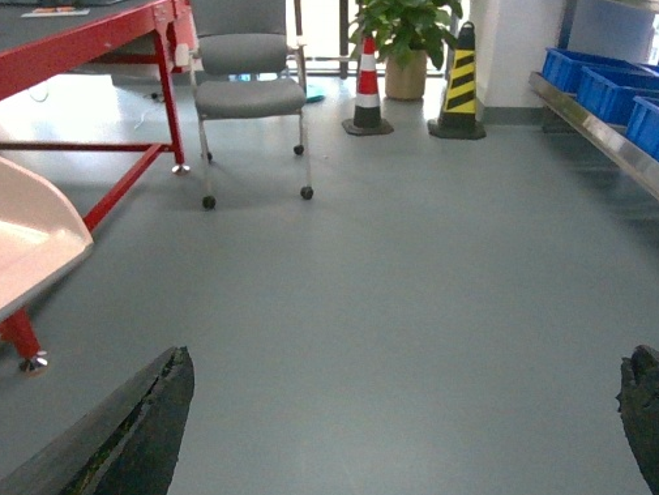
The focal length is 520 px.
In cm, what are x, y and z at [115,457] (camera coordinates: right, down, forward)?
(-2.9, 2.9, 7.3)

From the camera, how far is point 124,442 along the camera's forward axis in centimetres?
7.5

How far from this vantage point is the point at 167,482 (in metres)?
0.09

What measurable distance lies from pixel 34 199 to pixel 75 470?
0.26m

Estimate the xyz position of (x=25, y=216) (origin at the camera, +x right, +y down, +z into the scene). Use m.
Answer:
(-0.164, -0.017, 0.289)

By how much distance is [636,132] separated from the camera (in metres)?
2.04

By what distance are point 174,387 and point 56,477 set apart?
0.02 m

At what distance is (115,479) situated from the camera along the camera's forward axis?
0.07m

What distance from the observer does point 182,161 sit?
275.9 cm

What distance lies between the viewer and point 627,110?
2204 mm

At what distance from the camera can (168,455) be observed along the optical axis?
0.09m

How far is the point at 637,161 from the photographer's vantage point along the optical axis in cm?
195.1

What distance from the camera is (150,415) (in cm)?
8.1

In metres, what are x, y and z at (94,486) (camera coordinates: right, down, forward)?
(-0.031, 0.031, 0.069)
